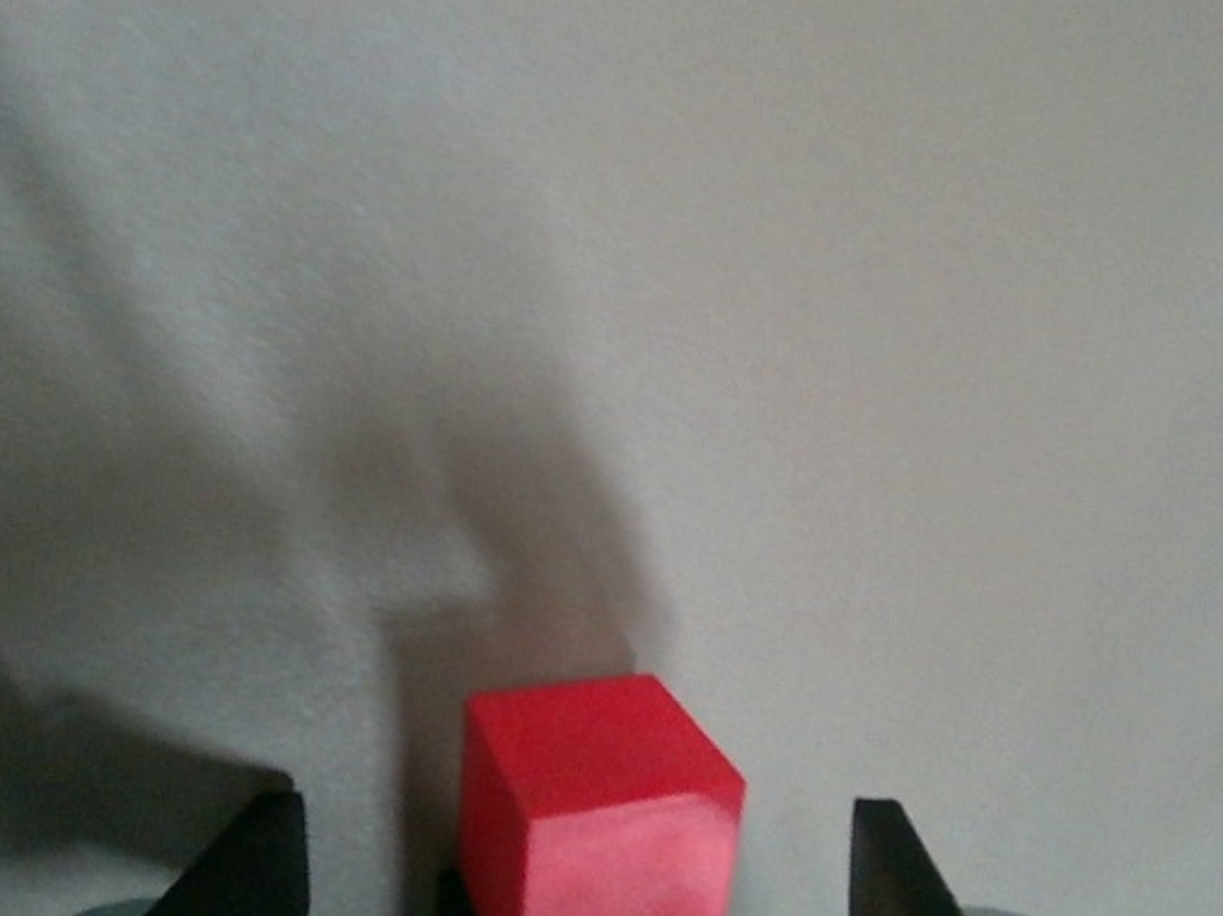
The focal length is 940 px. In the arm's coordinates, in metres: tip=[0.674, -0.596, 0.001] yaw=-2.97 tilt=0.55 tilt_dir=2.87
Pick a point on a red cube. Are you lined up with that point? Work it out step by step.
Red cube: pixel (598, 796)
Spot straight below the gripper: (581, 857)
Gap right in the image ≈ -0.008 m
Gap up in the image ≈ 0.031 m
Image right, in the arm's axes = (cos(yaw), sin(yaw)) = (cos(-2.97), sin(-2.97)) = (-0.985, -0.171)
Image up, in the arm's axes = (-sin(yaw), cos(yaw)) = (0.171, -0.985)
Move = gap right * image right + gap up * image up = -0.008 * (-0.985, -0.171) + 0.031 * (0.171, -0.985) = (0.013, -0.029) m
Goal = tip + move = (0.674, -0.596) + (0.013, -0.029) = (0.687, -0.625) m
Distance to move = sqrt(0.013^2 + (-0.029)^2) = 0.032 m
Lined up (within 0.02 m)? 0.032 >= 0.02, so no
